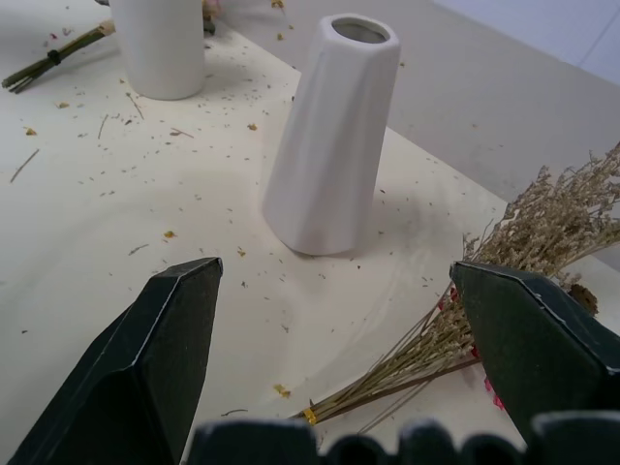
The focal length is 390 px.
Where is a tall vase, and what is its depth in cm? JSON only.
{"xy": [317, 201], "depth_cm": 23.6}
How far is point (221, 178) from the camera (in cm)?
31.1
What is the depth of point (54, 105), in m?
0.34
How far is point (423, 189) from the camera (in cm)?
34.2
